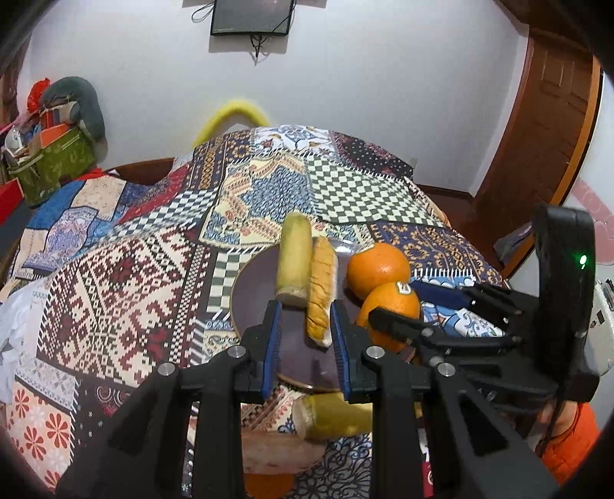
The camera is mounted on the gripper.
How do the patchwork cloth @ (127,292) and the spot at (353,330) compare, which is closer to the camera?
The spot at (353,330)
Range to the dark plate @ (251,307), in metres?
0.211 m
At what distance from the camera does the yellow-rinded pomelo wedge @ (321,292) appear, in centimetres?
18.9 cm
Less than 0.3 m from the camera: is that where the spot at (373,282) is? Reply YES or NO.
YES
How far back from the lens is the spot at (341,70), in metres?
1.047 m
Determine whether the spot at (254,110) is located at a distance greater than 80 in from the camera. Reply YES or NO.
NO
